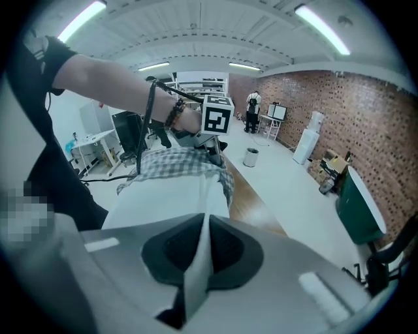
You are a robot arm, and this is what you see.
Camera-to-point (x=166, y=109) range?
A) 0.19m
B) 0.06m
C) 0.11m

A

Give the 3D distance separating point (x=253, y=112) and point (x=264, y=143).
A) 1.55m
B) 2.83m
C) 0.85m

A

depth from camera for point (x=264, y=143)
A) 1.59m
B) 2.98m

B

